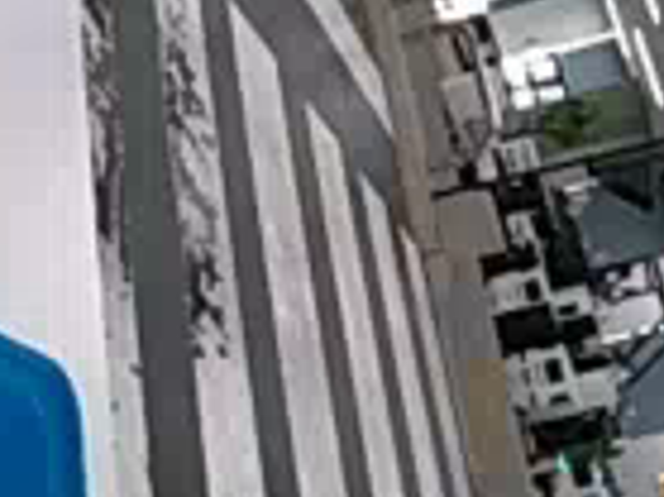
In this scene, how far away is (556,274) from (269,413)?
7.489m

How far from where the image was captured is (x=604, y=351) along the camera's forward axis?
33.860 feet

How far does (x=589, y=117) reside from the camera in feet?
29.588

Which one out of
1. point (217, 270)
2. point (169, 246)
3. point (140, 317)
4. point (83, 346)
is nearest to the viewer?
point (83, 346)

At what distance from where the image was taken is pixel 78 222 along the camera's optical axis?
0.653 metres

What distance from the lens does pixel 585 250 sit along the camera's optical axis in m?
10.379

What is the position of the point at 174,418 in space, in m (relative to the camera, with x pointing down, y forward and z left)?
(0.410, 2.568, 0.387)

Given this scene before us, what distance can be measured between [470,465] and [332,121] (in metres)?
2.655

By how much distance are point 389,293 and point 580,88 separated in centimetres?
419.9

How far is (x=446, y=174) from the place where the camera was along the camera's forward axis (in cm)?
812.2

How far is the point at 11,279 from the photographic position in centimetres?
56.4

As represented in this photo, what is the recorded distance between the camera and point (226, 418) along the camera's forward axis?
9.495 ft

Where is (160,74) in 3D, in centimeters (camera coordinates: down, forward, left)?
(-52.0, 304.6, 51.3)

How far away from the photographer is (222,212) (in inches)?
129.41

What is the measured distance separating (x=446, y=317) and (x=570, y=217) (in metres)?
3.362

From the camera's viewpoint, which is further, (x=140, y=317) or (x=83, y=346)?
(x=140, y=317)

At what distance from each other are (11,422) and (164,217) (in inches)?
96.31

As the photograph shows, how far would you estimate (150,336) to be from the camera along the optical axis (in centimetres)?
255.4

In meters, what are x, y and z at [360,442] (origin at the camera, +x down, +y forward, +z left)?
(0.773, 4.261, -0.112)

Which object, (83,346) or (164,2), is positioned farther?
(164,2)

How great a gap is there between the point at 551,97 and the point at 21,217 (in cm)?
877.1

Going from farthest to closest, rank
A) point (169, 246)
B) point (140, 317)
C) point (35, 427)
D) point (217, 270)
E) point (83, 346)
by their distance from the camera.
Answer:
point (217, 270), point (169, 246), point (140, 317), point (83, 346), point (35, 427)

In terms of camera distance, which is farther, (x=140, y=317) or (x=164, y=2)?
(x=164, y=2)
